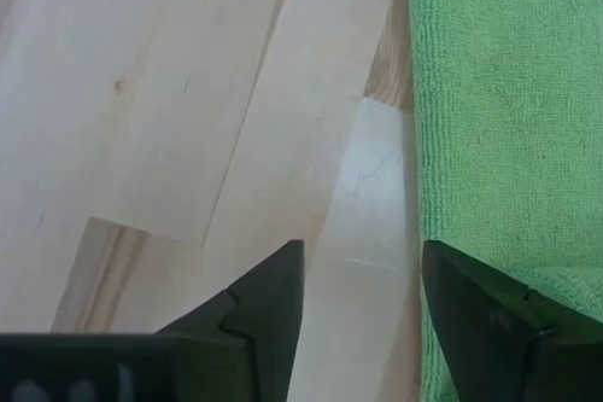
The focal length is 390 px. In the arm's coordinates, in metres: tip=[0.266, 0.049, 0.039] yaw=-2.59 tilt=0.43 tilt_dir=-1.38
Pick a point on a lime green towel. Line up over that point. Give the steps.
Lime green towel: pixel (562, 111)
Going straight down, the gripper lands at: (332, 238)
Gap right in the picture ≈ 0.110 m
Gap up in the picture ≈ 0.058 m
Picture right, in the arm's axes = (cos(yaw), sin(yaw)) = (cos(-2.59), sin(-2.59)) = (-0.852, -0.524)
Picture up, in the arm's axes = (-sin(yaw), cos(yaw)) = (0.524, -0.852)
Move = gap right · picture right + gap up · picture up = 0.110 · (-0.852, -0.524) + 0.058 · (0.524, -0.852) = (-0.063, -0.107) m
Target = tip + move = (0.266, 0.049) + (-0.063, -0.107) = (0.203, -0.058) m
Distance to move = √((-0.063)² + (-0.107)²) = 0.124 m
Lined up to begin with (within 0.02 m)? 0.124 ≥ 0.02, so no
